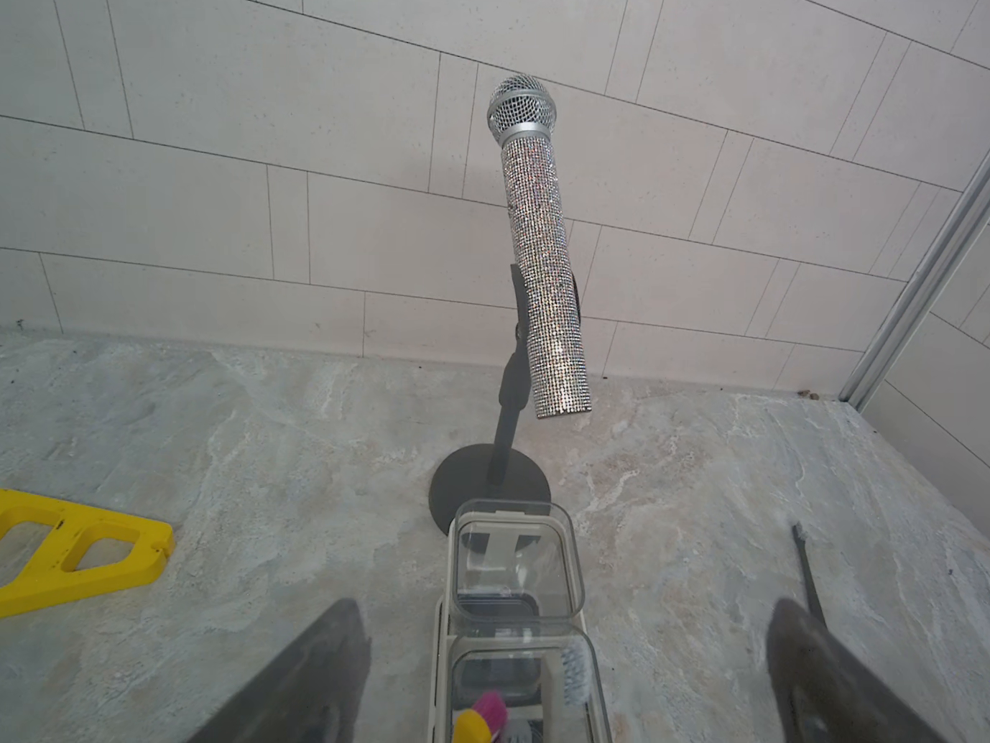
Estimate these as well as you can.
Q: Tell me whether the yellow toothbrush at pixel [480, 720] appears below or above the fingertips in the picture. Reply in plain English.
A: The yellow toothbrush at pixel [480, 720] appears below the fingertips in the picture.
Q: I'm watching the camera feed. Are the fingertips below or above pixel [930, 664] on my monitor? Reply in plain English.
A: The fingertips appear above pixel [930, 664] in the frame.
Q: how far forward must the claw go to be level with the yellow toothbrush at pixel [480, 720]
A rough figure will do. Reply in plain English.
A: That'd be 0.02 m.
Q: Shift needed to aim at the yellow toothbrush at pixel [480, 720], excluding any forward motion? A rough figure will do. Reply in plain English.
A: Correction is 0.03 m left and 0.08 m down.
